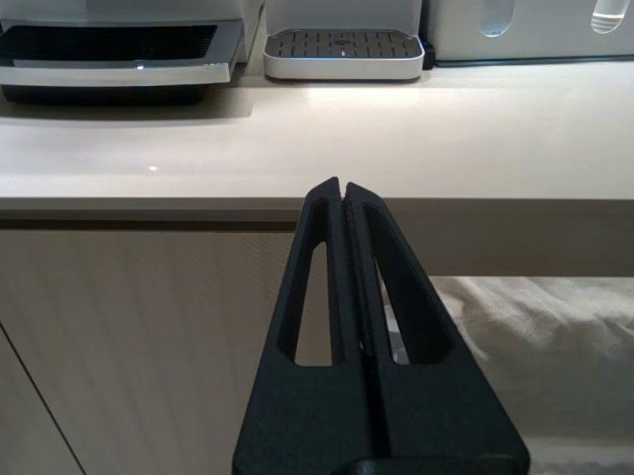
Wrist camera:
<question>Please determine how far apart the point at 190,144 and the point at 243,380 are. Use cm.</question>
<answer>About 27.8 centimeters apart.</answer>
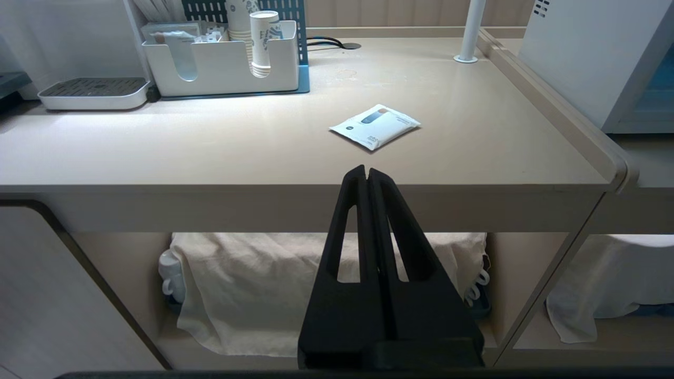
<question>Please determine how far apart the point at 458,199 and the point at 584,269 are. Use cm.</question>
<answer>About 51.2 centimeters apart.</answer>
